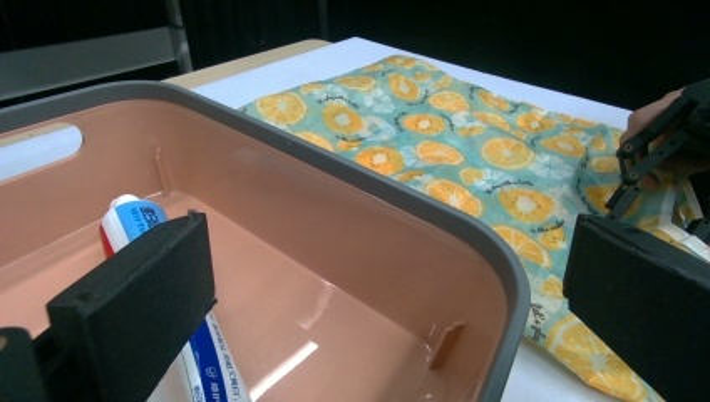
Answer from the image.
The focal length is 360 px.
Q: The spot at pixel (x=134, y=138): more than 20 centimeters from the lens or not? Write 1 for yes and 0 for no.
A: 1
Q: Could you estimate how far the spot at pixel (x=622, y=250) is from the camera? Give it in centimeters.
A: 7.2 centimeters
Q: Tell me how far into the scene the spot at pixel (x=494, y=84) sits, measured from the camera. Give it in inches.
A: 20.8 inches
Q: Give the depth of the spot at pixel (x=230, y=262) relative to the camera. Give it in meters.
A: 0.239 meters
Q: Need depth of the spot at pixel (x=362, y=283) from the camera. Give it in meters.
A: 0.216 meters
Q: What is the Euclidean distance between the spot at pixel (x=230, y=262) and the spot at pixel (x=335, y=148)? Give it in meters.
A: 0.163 meters
